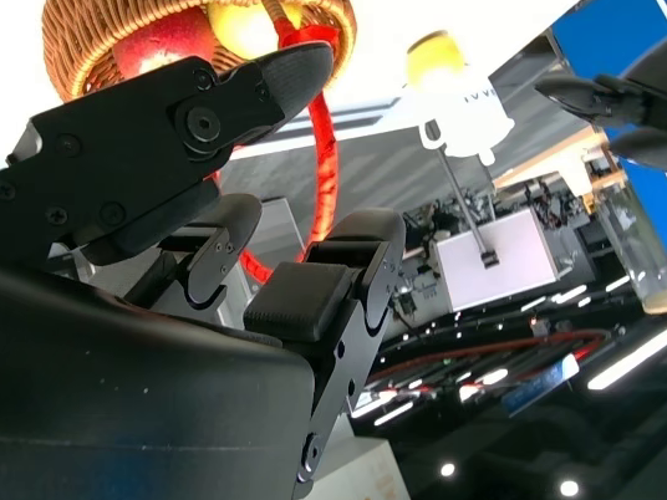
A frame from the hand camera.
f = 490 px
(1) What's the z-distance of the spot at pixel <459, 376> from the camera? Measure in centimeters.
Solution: roughly 451.6 centimeters
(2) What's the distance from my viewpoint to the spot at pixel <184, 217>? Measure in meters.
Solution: roughly 0.087 meters
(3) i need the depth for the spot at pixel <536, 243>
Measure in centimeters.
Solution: roughly 153.5 centimeters
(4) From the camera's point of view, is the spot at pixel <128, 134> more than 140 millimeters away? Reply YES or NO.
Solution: NO
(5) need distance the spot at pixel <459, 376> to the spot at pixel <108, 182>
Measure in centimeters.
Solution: roughly 473.6 centimeters
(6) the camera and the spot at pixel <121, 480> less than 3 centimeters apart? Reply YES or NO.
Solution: NO
